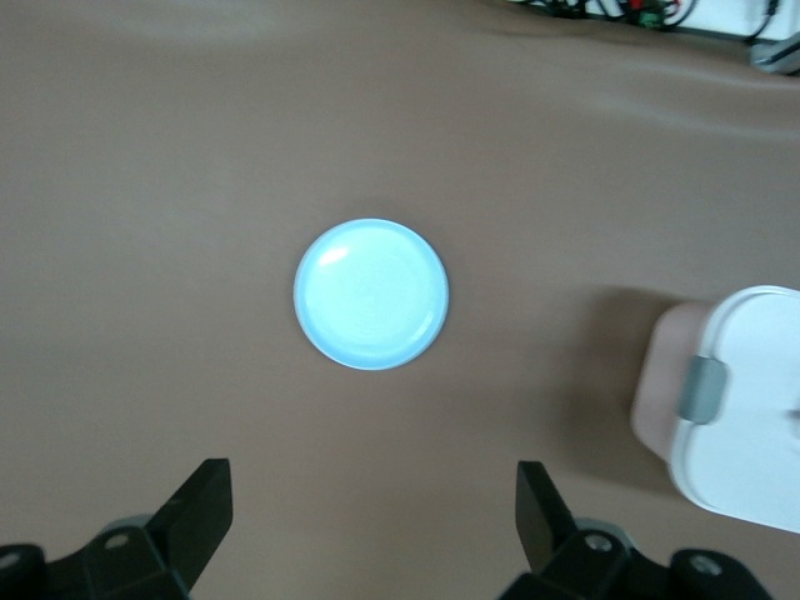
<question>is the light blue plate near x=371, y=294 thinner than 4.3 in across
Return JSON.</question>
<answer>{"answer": false}</answer>
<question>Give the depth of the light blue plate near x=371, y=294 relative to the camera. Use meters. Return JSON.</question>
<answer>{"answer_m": 0.610}</answer>
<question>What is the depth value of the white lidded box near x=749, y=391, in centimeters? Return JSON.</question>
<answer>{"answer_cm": 48.0}</answer>
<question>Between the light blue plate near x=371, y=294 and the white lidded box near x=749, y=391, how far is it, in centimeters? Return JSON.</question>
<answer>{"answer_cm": 41.9}</answer>
